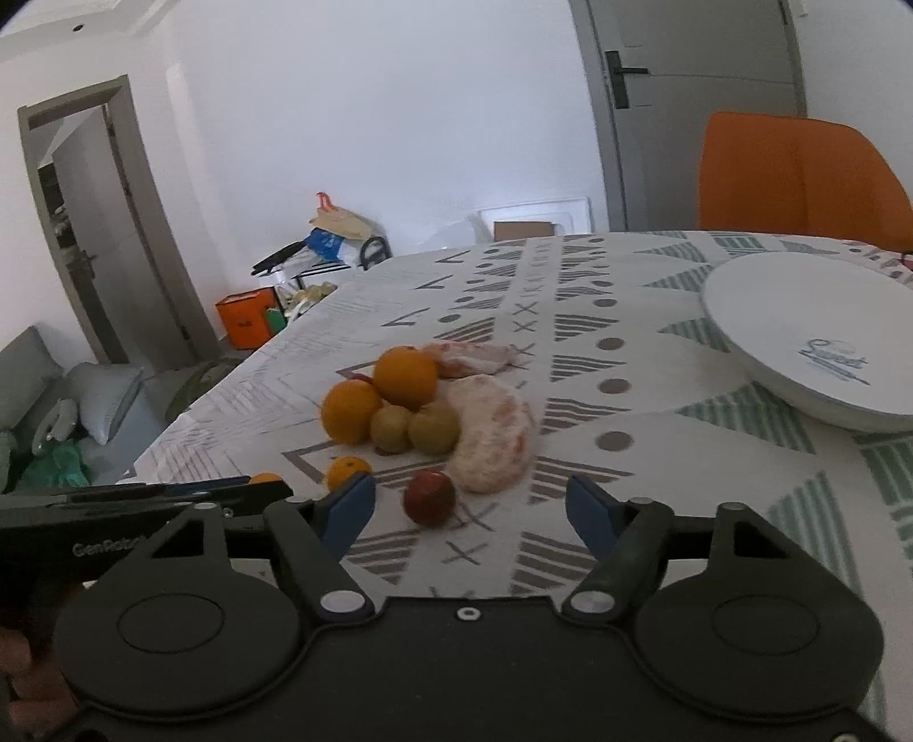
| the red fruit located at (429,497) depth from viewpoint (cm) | 18.3 |
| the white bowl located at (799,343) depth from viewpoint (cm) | 22.6 |
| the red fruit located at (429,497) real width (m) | 0.024 |
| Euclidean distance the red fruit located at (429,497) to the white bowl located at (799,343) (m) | 0.257 |
